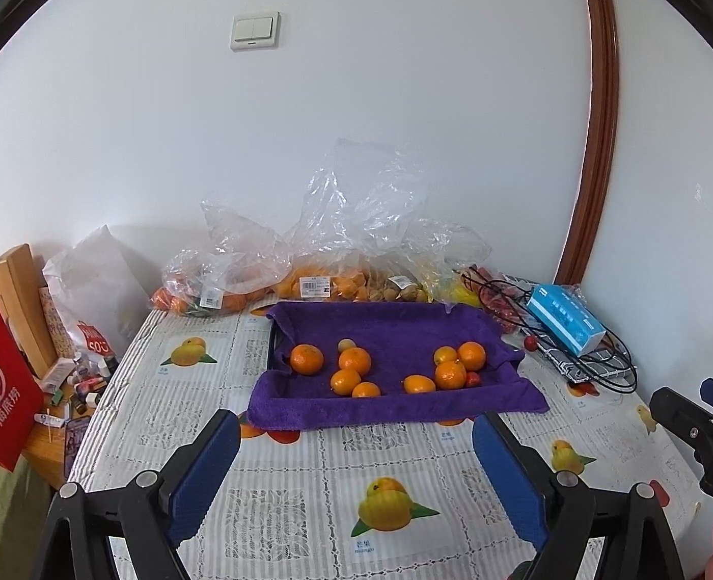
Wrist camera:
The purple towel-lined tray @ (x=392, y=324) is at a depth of 513 mm.
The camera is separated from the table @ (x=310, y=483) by 261 mm.
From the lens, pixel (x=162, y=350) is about 404 mm away.
